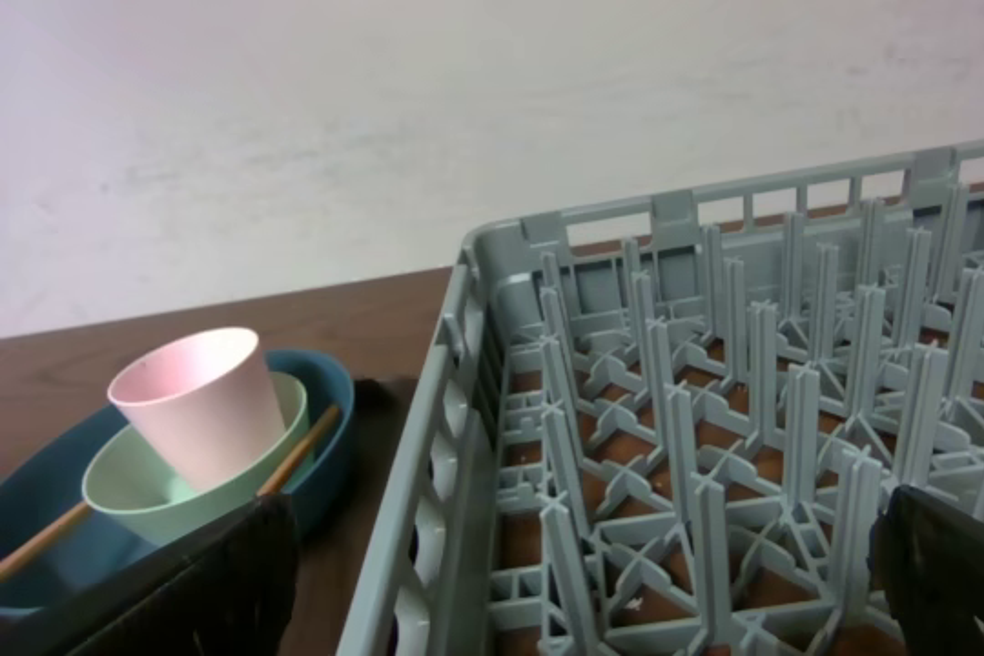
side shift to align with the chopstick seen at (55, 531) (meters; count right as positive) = -0.266
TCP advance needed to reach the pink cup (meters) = 0.188
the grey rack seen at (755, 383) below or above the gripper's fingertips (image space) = above
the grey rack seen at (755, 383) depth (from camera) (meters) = 0.319
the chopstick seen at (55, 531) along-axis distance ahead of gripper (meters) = 0.153
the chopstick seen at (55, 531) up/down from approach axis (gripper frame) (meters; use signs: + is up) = -0.147
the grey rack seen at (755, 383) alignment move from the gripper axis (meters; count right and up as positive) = 0.094, -0.090
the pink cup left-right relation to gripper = left
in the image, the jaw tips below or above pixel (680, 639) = above
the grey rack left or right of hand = right
